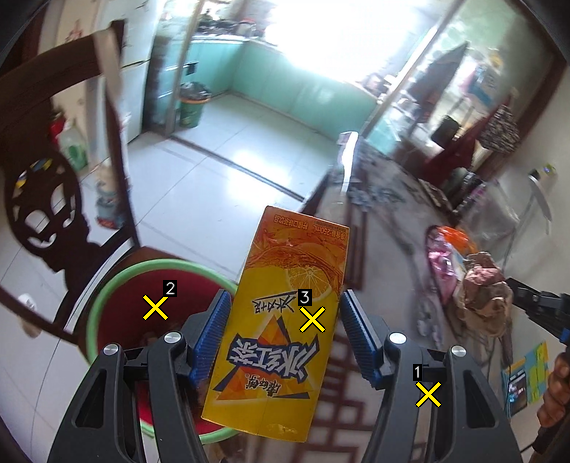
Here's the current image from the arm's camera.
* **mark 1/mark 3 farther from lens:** mark 1
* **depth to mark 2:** 30.6 cm
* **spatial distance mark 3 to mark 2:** 31.2 cm
